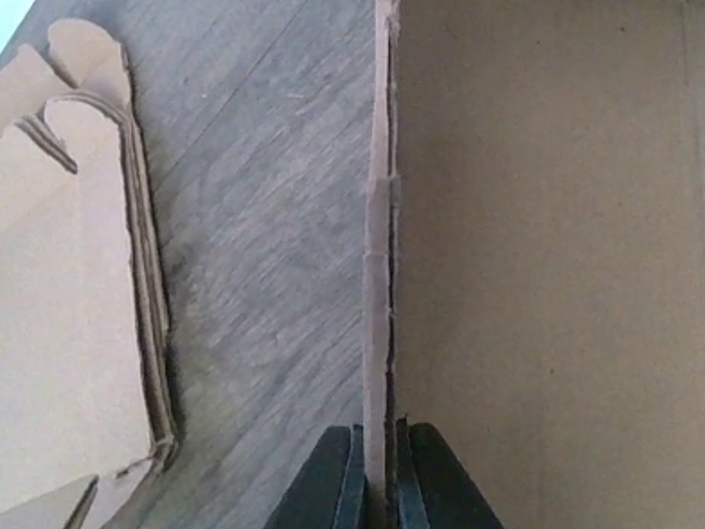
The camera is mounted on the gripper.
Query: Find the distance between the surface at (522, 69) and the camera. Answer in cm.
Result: 15.7
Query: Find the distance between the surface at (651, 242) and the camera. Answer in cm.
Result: 17.4
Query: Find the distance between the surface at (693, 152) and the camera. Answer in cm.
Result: 18.2
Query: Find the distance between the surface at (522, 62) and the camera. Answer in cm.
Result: 15.7
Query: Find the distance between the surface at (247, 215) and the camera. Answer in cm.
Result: 33.6
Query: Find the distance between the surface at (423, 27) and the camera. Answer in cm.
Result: 14.4
